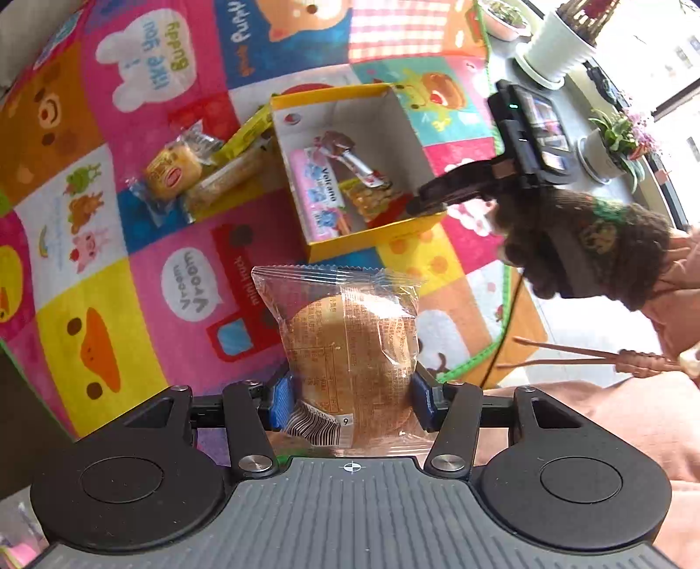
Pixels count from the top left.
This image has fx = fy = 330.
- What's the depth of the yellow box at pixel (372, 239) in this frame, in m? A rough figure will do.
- 0.37 m
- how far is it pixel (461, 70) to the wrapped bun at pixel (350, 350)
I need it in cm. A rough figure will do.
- 61 cm
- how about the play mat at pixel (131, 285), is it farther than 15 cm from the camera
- Yes
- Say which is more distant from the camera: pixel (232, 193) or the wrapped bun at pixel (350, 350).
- Pixel (232, 193)
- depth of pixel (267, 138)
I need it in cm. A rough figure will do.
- 40 cm
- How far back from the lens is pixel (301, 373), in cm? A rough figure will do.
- 12 cm
